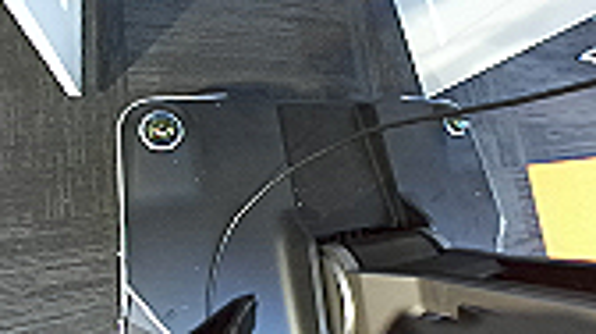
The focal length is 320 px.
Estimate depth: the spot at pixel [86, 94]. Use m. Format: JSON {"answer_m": 0.642}
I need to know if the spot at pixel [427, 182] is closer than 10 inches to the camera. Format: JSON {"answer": false}
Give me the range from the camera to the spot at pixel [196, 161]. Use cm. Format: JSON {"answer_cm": 43.2}
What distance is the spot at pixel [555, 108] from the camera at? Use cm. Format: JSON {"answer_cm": 119.8}
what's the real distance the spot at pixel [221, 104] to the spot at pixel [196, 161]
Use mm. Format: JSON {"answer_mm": 98}
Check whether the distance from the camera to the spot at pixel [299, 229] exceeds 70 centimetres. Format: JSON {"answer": false}
